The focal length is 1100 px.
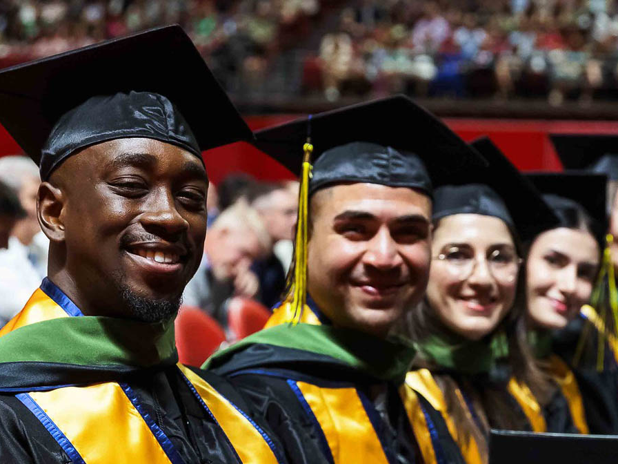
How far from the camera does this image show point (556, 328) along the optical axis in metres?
3.11

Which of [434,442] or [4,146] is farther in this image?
[4,146]

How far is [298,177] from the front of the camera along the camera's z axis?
247cm

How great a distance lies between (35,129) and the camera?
1916mm

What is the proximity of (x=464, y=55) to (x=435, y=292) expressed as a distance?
1304 cm

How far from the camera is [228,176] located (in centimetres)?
803

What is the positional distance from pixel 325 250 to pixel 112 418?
0.73m

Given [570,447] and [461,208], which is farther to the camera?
[461,208]

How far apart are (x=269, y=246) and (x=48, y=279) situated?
160 inches

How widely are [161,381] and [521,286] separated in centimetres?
143

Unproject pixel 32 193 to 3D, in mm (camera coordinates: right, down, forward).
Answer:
(-1313, -183, 5405)

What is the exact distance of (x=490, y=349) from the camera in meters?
2.82

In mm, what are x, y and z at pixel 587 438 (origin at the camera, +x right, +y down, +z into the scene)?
(547, 405, 2126)

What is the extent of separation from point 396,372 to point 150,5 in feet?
59.9

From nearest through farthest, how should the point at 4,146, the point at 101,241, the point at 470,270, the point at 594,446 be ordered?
the point at 101,241, the point at 594,446, the point at 470,270, the point at 4,146

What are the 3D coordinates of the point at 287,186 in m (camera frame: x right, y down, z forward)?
(-0.13, -0.28, 6.78)

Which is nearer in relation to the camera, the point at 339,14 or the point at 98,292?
the point at 98,292

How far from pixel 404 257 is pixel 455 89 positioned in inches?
510

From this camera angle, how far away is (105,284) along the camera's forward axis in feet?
5.78

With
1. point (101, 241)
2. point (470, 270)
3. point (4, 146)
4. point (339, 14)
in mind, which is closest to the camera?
point (101, 241)

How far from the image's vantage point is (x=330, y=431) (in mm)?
2285

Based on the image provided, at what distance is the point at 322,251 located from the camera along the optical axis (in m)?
2.34

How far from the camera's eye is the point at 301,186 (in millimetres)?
2338
